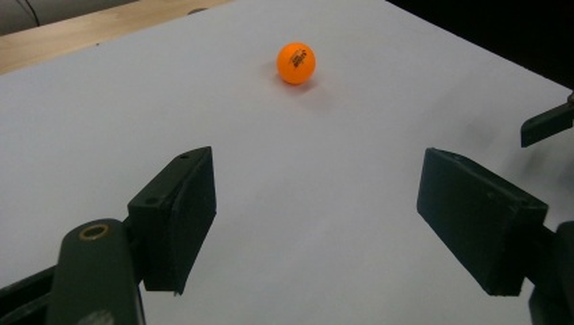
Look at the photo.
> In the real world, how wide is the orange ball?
3.9cm
